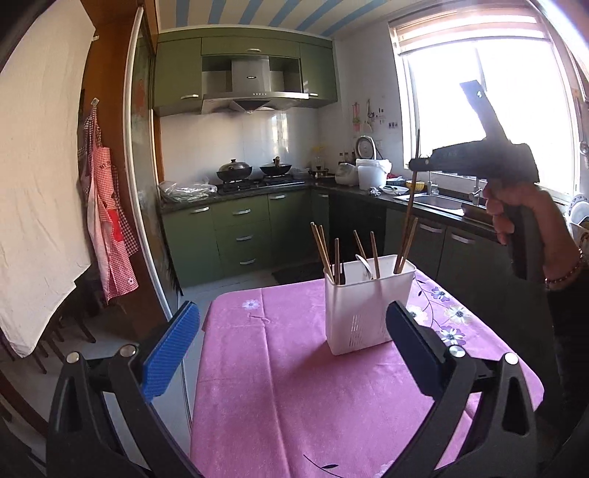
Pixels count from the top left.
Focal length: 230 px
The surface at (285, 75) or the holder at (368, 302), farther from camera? surface at (285, 75)
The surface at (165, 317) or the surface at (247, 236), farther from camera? surface at (247, 236)
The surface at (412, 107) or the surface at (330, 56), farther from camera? surface at (330, 56)
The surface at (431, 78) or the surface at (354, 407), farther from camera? surface at (431, 78)
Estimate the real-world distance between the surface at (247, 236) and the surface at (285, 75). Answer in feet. 5.9
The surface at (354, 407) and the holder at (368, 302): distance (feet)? 0.6
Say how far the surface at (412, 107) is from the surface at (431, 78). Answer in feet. 1.1
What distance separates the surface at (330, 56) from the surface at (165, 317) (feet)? 9.0
